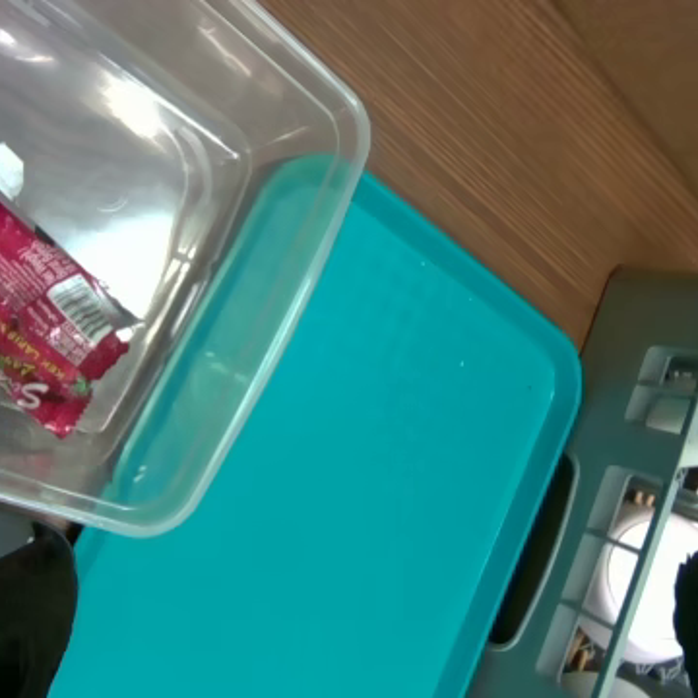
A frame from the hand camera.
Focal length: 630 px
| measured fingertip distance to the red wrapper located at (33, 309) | 225 mm |
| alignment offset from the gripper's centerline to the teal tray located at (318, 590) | Left: 37 mm and down: 229 mm |
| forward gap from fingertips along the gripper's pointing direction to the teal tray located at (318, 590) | 211 mm |
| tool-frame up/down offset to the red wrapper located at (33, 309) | Down: 27 mm |
